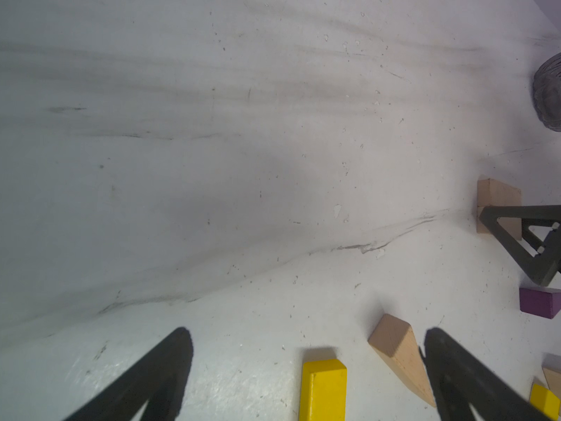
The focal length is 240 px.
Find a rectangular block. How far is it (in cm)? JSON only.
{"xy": [324, 374], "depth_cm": 16.2}
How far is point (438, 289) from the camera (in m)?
0.23
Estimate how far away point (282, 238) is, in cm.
17.2
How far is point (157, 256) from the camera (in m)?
0.14
